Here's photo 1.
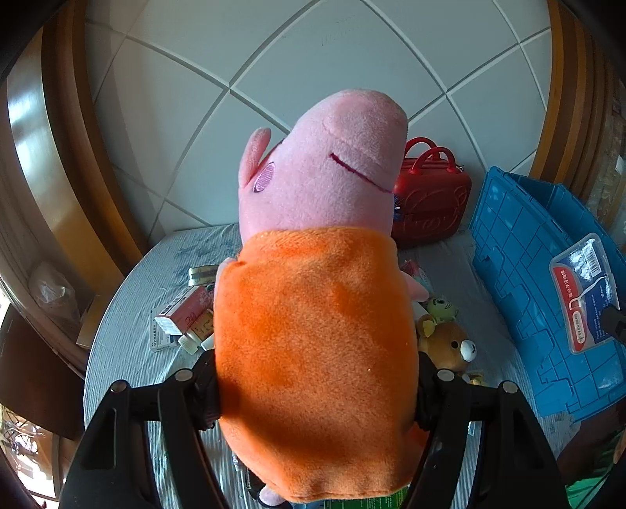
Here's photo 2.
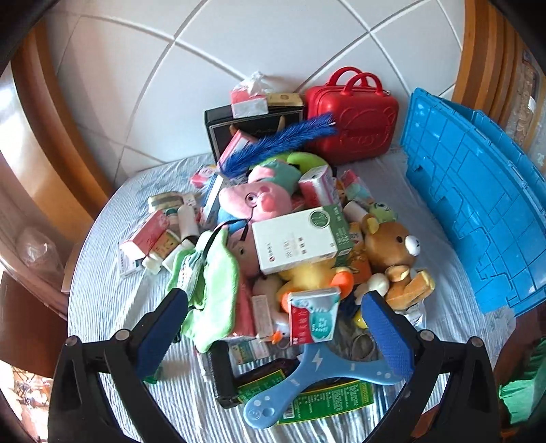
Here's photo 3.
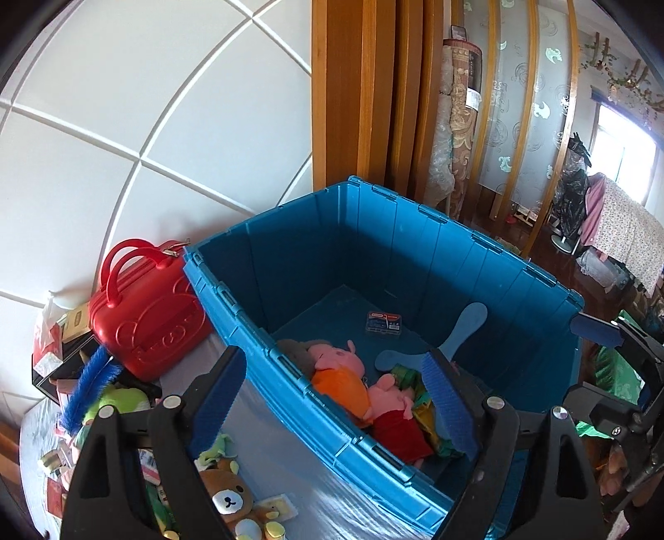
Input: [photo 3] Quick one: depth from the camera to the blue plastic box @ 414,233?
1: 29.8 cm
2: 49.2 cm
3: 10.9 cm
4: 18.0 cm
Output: 2: 49.2 cm
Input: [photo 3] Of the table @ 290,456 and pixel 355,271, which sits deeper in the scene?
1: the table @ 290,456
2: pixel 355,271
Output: 2: pixel 355,271
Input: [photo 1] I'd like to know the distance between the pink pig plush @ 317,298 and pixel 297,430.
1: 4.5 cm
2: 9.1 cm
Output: 1: 4.5 cm
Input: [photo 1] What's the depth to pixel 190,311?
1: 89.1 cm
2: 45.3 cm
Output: 2: 45.3 cm
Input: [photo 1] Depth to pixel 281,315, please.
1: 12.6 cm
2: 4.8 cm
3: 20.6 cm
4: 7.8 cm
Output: 4: 7.8 cm
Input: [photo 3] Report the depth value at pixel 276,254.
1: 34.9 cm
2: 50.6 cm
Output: 2: 50.6 cm
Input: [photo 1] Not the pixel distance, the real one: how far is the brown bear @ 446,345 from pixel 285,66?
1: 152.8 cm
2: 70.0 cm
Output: 2: 70.0 cm
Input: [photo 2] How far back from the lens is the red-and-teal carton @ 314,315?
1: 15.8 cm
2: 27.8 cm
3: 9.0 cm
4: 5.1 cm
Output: 2: 27.8 cm
